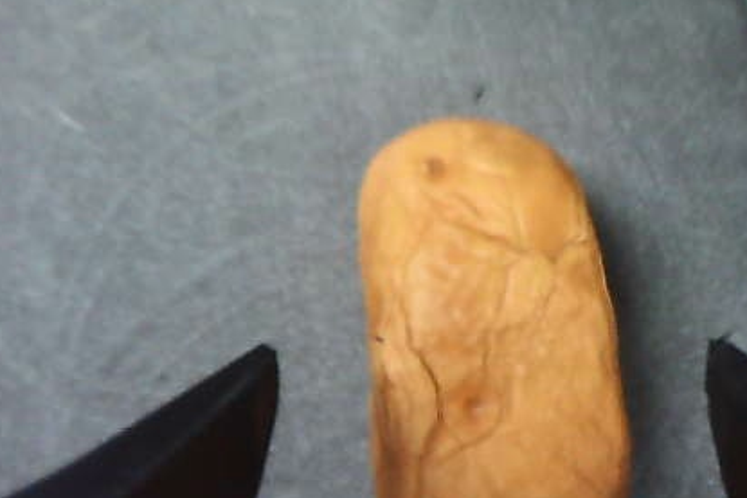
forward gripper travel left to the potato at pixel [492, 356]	1.8 cm
